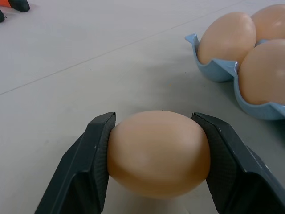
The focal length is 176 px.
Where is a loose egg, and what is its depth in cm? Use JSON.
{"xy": [158, 152], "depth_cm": 6.8}
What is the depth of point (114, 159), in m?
0.073
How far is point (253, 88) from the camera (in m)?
0.104
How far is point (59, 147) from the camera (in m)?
0.109
